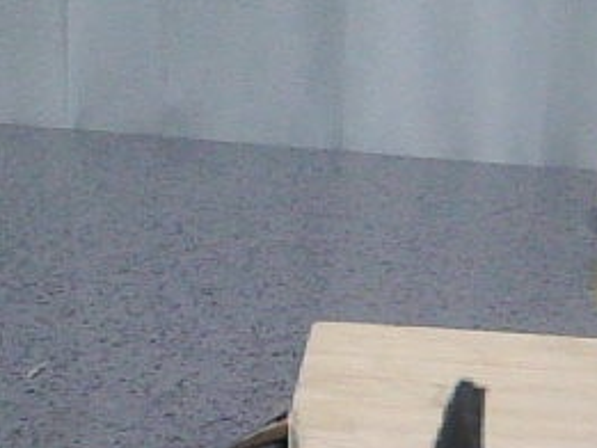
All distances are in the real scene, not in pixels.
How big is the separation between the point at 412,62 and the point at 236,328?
14.00 inches

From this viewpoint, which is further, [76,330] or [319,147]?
[319,147]

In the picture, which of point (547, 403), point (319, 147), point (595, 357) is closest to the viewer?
point (547, 403)

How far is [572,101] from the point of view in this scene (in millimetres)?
762

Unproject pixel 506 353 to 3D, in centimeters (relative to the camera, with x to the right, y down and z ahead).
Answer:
(7.5, 4.7, 39.8)

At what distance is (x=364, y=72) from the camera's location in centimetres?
76.8

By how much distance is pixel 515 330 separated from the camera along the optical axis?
1.527 ft

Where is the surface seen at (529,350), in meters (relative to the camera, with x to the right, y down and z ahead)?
(0.084, 0.046, 0.401)

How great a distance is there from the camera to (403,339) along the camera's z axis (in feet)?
1.334

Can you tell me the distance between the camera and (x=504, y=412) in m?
0.351

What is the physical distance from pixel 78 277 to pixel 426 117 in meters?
0.337

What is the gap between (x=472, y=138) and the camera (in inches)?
30.57

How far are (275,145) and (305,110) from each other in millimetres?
32

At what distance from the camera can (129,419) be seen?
375 millimetres

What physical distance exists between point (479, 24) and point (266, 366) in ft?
1.322

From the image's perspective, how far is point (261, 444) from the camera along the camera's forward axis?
0.347m

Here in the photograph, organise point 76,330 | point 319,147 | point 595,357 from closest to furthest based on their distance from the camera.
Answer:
point 595,357
point 76,330
point 319,147

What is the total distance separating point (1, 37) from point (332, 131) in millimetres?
223

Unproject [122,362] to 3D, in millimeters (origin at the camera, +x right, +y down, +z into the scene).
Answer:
(-64, 51, 421)

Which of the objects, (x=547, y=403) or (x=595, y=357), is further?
(x=595, y=357)

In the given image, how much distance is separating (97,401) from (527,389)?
0.477 ft

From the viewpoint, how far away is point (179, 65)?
2.538ft
